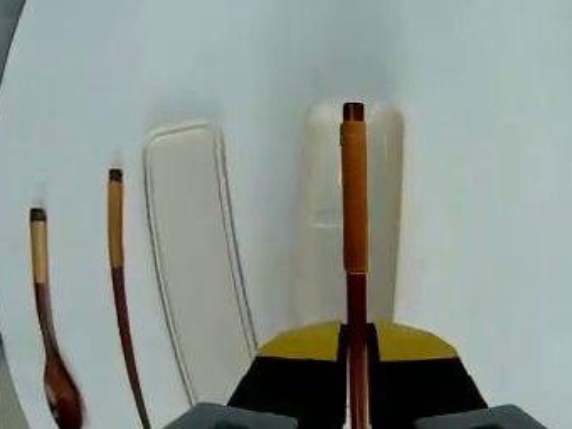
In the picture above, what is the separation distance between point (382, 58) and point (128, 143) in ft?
0.572

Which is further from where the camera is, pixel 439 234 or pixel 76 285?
pixel 76 285

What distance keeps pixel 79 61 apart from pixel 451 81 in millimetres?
277

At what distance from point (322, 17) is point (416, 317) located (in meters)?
0.194

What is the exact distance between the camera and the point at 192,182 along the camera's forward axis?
21.0 centimetres

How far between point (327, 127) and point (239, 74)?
66mm

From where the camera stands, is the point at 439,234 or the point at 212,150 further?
the point at 212,150

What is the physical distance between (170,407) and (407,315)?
0.557 feet

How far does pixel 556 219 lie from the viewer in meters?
0.175

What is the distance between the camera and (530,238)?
17.8 centimetres

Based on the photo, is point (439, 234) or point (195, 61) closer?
point (439, 234)

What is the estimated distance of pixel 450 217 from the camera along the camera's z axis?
0.187 meters

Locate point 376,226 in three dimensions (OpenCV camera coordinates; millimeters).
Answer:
(49, 7, 192)

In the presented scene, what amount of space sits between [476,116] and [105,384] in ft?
1.037

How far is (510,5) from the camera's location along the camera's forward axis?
7.15 inches

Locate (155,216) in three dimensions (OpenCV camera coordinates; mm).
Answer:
(-82, 3, 214)

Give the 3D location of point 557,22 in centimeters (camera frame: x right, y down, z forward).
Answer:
(19.6, -13.7, 17.5)

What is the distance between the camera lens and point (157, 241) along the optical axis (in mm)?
213

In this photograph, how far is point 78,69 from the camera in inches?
9.14

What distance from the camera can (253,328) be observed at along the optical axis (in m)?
0.202

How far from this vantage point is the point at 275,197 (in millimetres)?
202
